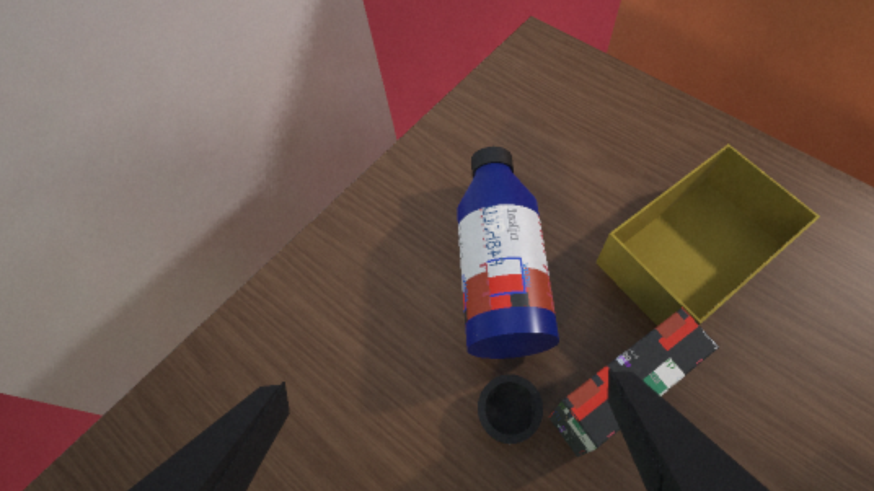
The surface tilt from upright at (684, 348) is 90 degrees.
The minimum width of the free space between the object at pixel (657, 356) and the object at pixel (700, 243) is 0.4 inches.
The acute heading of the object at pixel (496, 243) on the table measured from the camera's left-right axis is 87 degrees.
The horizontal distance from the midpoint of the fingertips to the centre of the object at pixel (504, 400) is 1.4 inches.
